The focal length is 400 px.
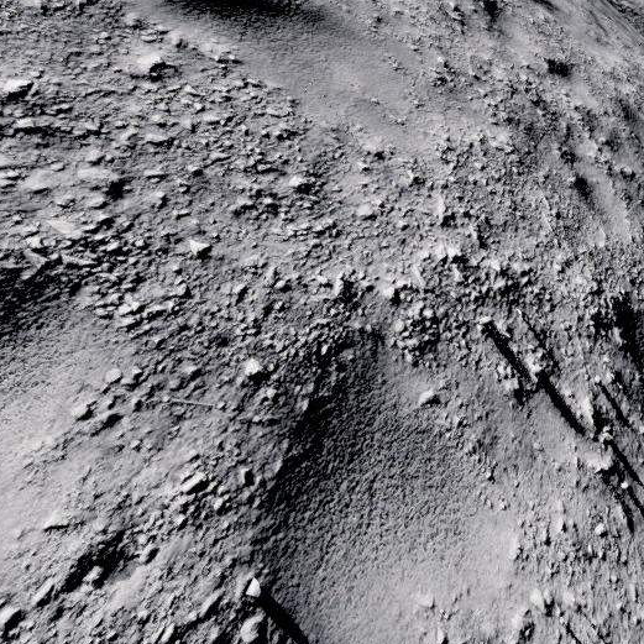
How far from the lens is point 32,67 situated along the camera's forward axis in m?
1.59

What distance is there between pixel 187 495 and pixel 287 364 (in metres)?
0.51

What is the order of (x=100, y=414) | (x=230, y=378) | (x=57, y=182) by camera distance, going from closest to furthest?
(x=100, y=414), (x=230, y=378), (x=57, y=182)

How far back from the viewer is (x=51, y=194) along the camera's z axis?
140 cm

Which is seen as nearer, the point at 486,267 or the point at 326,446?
the point at 326,446

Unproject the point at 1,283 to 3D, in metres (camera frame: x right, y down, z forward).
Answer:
(-0.93, -0.11, 1.22)

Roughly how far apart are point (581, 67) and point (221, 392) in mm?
6099

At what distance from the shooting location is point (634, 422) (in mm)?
2012

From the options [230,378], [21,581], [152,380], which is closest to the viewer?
[21,581]

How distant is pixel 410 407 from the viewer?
1.54 meters

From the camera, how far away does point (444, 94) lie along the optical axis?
289 cm

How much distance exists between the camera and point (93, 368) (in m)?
1.21

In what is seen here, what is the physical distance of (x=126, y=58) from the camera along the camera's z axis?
1.80 meters

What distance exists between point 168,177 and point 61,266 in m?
0.55

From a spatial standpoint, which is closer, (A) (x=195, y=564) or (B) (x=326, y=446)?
(A) (x=195, y=564)

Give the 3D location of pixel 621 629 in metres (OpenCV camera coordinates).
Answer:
(1.13, 1.16, 1.45)

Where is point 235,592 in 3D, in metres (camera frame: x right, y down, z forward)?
(-0.22, 0.72, 1.09)

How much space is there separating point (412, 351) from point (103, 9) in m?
2.13

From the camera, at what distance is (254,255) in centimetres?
159

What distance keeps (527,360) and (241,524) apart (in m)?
1.51

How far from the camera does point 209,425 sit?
4.10ft

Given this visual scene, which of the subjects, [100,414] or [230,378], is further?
[230,378]

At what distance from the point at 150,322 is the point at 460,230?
1.68m
